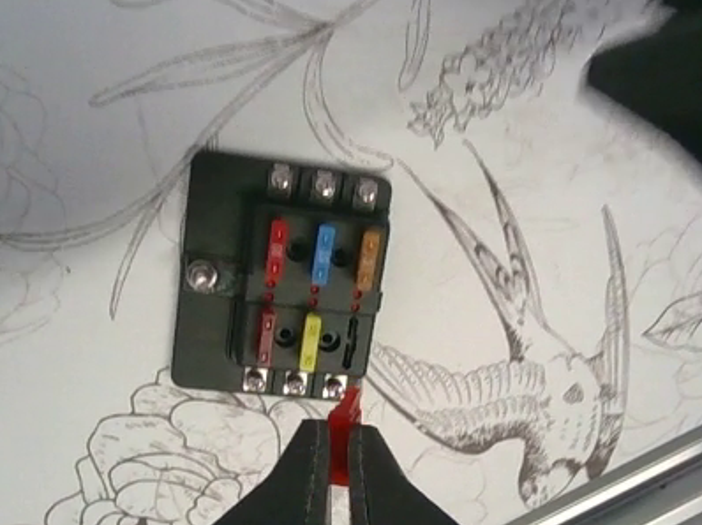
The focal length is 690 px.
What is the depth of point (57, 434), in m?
0.255
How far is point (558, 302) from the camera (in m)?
0.277
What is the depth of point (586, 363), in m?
0.287
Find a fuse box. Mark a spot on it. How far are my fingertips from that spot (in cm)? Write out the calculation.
Where the fingertips would meet: pixel (321, 436), depth ≈ 15.0 cm
Fuse box: pixel (284, 244), depth ≈ 22.8 cm
Ahead = object depth − fingertip depth = 22.8 − 15.0 = 7.8 cm
Right of the fingertips ≈ -1.5 cm
Down from the fingertips ≈ -5.4 cm
Distance = √(ahead² + right² + down²) = √(7.8² + (-1.5)² + (-5.4)²) = 9.6 cm
